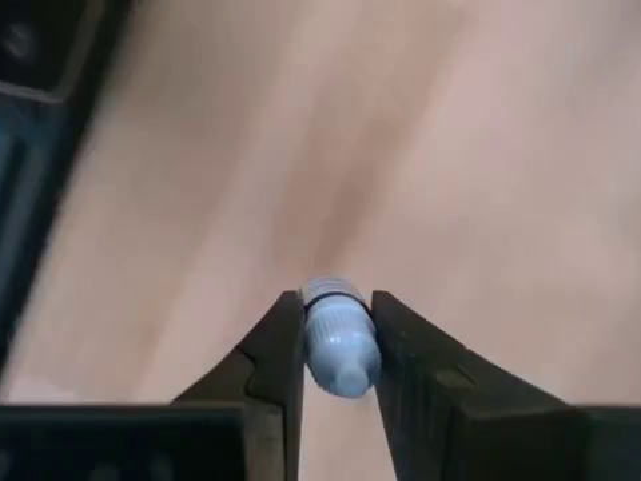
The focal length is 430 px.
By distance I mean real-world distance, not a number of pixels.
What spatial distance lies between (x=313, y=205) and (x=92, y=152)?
0.244ft

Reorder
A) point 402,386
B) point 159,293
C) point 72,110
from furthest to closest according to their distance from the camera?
point 159,293, point 72,110, point 402,386

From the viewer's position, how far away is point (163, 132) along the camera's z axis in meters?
0.136

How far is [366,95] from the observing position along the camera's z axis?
5.31 inches

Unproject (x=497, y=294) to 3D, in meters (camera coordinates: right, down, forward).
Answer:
(0.060, 0.018, 0.151)

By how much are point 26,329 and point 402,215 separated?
14.0cm

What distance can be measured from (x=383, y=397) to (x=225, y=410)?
61 millimetres

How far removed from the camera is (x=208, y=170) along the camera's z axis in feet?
0.456

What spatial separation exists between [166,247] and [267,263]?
3.5 cm

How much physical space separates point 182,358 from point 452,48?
0.136 metres

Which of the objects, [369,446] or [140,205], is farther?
[369,446]

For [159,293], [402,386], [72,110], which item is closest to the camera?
[402,386]

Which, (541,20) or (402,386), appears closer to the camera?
(402,386)

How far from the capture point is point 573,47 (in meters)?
0.133

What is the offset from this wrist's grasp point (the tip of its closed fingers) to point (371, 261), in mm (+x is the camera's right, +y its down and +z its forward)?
(15, -12, 38)

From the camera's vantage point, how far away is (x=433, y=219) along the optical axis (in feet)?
0.474

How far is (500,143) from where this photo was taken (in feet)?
0.457

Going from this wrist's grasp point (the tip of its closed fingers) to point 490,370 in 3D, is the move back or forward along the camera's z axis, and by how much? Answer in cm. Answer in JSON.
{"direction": "back", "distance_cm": 4.1}

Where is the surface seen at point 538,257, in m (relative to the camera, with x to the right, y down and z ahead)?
(0.072, 0.006, 0.148)

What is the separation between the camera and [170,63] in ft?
0.430

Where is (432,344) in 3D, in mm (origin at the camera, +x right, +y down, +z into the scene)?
(19, 18, 77)

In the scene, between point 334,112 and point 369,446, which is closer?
point 334,112

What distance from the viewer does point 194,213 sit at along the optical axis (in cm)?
14.2

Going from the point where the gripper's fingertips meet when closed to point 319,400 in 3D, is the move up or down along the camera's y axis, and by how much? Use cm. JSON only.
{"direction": "down", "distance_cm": 4.0}

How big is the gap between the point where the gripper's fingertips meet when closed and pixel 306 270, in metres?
0.039

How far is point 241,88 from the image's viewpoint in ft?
0.437
